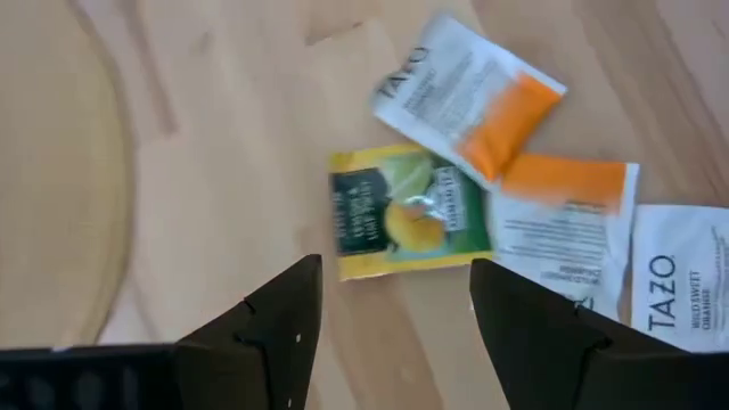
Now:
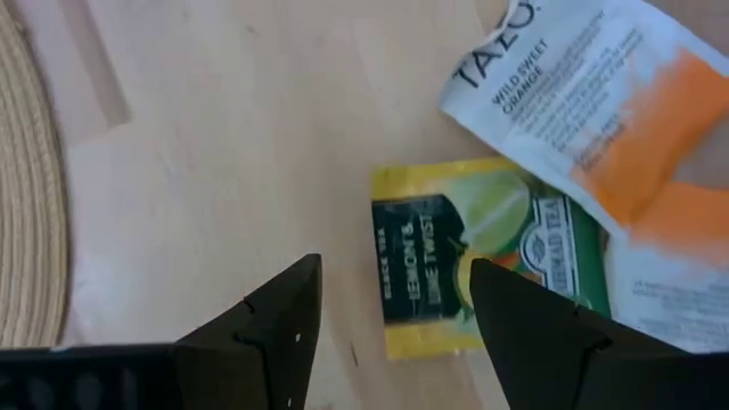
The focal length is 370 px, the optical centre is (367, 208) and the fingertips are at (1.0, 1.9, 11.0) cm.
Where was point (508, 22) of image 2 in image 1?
[409, 58]
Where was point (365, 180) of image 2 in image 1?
[325, 161]
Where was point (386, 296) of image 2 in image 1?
[339, 236]
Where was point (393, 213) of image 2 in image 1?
[343, 181]
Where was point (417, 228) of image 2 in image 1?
[359, 190]
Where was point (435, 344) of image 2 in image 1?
[373, 268]
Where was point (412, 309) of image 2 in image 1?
[357, 244]
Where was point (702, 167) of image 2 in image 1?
[539, 144]
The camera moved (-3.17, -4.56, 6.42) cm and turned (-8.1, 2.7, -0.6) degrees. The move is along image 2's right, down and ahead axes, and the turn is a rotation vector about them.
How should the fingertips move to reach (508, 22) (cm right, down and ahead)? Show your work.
In image 1: (409, 58)
Lens distortion: small
Without the rotation = (409, 58) rotated by (8.1, -2.7, 0.6) degrees = (396, -6)
Shift in x = 396 - 508 = -112 px
Pixels from centre = 396 - 367 = 29 px
Depth = (focal length * move right - pixels from centre * move ahead) / shift = (370 * (-3.17) - 29 * 6.42) / (-112) = (-1172.9 - 186.18) / (-112) = -1359.08 / (-112) = 12.1 cm
Right of the camera = (x - centre x) * depth / focal length = (508 - 367) * 12.1 / 370 = 4.6 cm
Down from the camera = (y - centre y) * depth / focal length = (22 - 208) * 12.1 / 370 = -6.1 cm
Offset = (right, down, depth) - fingertips = (4.6, -6.1, 12.1) - (1.0, 1.9, 11.0) = (3.6, -8.0, 1.1) cm
Is that point where the fingertips would close? no
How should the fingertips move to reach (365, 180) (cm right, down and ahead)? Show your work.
In image 1: (325, 161)
Lens distortion: small
Without the rotation = (325, 161) rotated by (8.1, -2.7, 0.6) degrees = (307, 105)
Shift in y = 105 - 180 = -75 px
Pixels from centre = 105 - 208 = -103 px
Depth = (focal length * move down - pixels from centre * move ahead) / shift = (370 * (-4.56) - (-103) * 6.42) / (-75) = (-1687.2 - (-661.26)) / (-75) = -1025.94 / (-75) = 13.7 cm
Right of the camera = (x - centre x) * depth / focal length = (365 - 367) * 13.7 / 370 = -0.1 cm
Down from the camera = (y - centre y) * depth / focal length = (180 - 208) * 13.7 / 370 = -1.0 cm
Offset = (right, down, depth) - fingertips = (-0.1, -1.0, 13.7) - (1.0, 1.9, 11.0) = (-1.1, -2.9, 2.7) cm
Is that point where the fingertips would close? no
